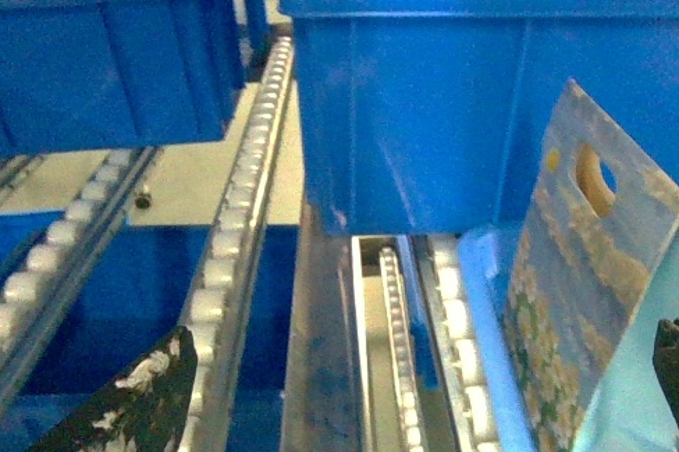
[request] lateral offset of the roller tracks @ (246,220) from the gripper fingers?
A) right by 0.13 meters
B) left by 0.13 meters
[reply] B
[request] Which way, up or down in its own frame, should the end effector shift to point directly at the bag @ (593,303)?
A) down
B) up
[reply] A
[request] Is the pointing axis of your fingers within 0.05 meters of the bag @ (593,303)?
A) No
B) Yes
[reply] A
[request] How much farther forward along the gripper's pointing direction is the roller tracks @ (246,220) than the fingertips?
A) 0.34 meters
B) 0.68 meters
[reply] A
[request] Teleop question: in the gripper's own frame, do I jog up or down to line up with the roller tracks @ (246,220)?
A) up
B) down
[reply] B
